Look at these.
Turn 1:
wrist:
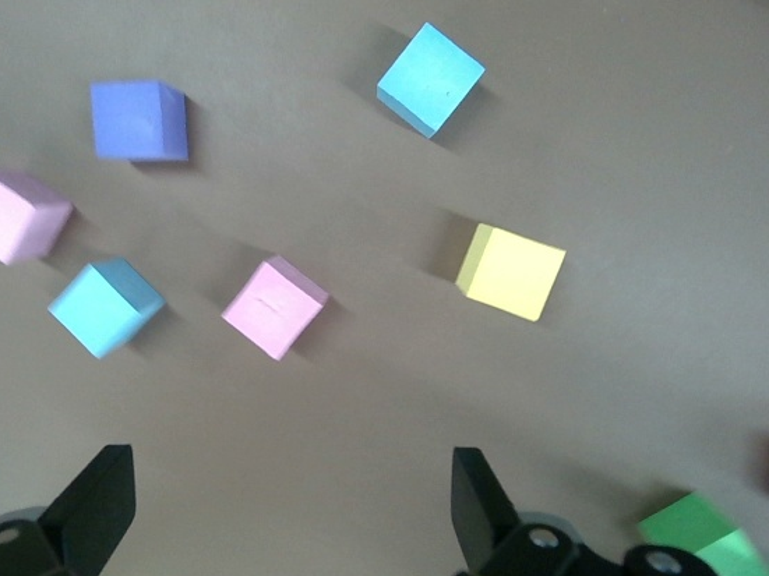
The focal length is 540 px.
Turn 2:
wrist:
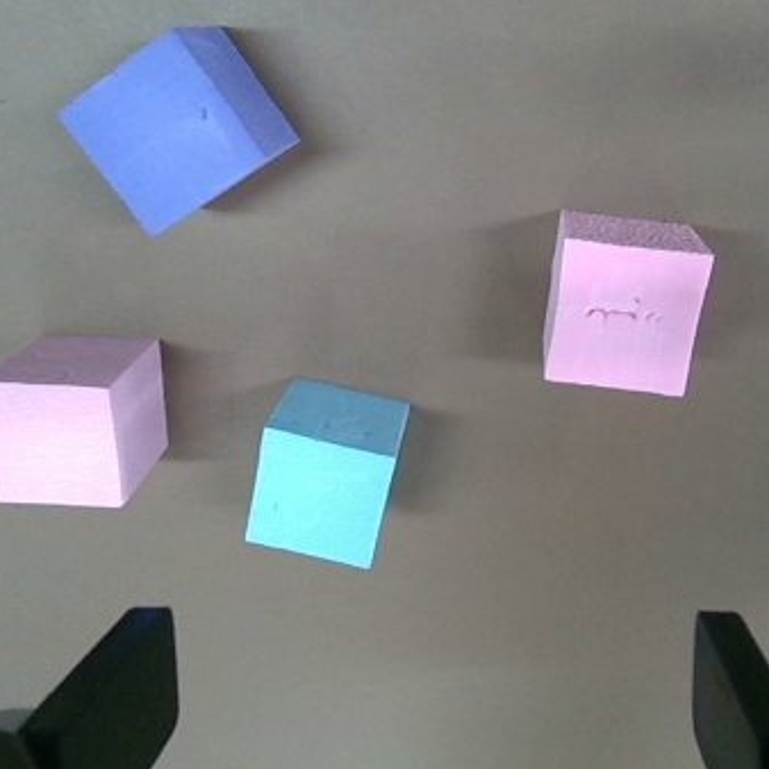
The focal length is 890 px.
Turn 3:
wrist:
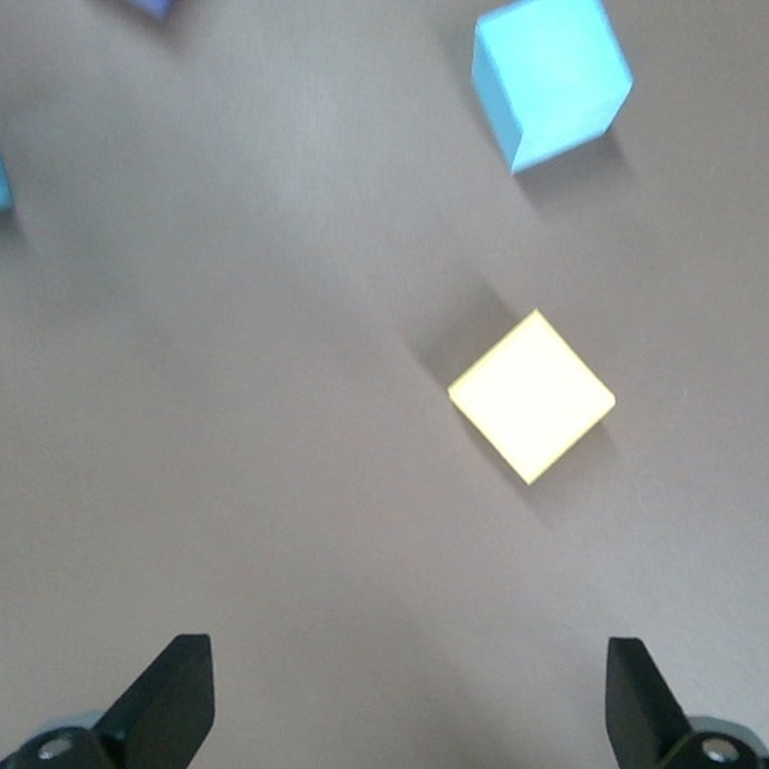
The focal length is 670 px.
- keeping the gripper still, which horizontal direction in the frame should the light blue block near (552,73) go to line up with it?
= left
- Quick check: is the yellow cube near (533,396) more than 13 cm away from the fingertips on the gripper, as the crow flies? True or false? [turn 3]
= True.
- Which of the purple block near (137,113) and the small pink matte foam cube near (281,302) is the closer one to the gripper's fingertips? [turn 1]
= small pink matte foam cube
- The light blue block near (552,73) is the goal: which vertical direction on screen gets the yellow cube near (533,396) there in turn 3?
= up
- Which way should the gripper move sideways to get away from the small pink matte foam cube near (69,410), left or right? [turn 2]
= right
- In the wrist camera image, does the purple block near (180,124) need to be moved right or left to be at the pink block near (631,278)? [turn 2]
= right
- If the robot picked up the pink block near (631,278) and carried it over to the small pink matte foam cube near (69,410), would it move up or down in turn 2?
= down
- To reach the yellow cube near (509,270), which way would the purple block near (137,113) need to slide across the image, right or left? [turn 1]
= right
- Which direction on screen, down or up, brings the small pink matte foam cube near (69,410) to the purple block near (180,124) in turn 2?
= up
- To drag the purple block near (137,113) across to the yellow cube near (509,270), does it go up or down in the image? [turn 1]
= down
